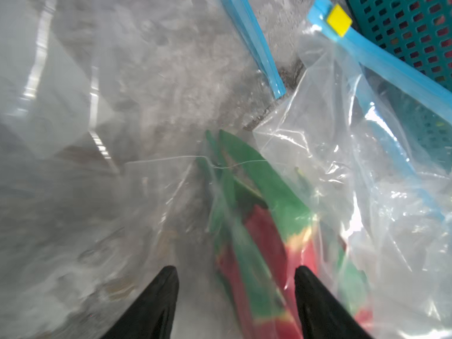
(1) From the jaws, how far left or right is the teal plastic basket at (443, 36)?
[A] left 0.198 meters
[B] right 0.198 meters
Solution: [B]
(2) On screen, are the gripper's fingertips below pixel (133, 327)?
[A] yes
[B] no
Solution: [B]
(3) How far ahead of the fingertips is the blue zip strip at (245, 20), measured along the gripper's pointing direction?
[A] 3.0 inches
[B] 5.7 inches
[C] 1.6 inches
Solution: [B]
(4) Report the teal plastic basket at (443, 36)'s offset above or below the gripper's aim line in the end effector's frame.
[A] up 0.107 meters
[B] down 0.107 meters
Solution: [A]
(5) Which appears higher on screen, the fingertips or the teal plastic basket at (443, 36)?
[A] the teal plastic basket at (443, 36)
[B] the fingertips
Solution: [A]
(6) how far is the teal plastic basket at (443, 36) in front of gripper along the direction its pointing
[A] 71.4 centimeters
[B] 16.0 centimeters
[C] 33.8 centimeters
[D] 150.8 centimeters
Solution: [B]
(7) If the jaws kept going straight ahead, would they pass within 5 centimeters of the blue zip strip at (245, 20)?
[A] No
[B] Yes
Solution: [A]
